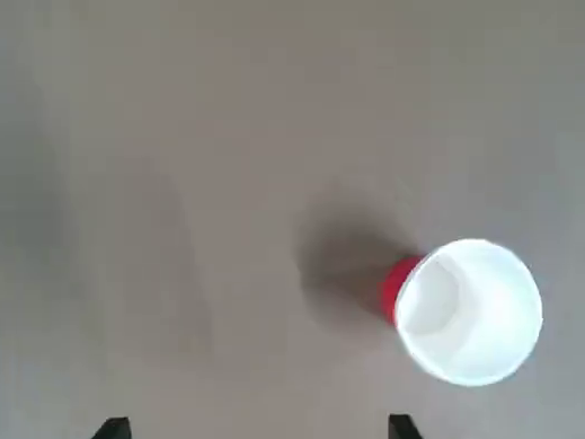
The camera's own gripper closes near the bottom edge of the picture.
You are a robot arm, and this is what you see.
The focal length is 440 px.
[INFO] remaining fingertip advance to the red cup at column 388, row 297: 13 cm
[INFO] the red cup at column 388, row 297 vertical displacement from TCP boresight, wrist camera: up: 2 cm
